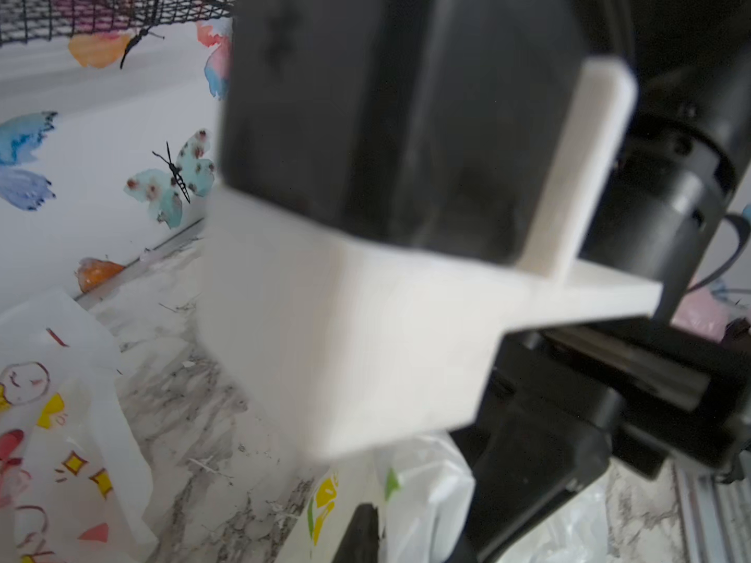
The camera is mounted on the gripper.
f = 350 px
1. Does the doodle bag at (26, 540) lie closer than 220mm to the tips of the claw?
No.
